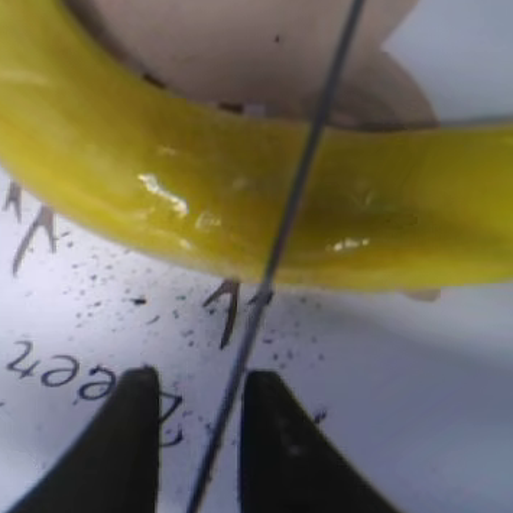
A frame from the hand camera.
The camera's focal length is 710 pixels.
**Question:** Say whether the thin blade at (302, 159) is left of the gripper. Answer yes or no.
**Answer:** No

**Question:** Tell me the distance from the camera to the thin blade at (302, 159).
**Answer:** 13.8 centimetres

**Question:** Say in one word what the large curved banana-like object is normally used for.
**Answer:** Eating

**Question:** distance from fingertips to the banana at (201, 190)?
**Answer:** 4.5 centimetres

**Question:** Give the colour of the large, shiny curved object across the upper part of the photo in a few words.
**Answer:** Bright yellow

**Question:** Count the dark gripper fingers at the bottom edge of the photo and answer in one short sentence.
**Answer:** There are two dark gripper fingers.

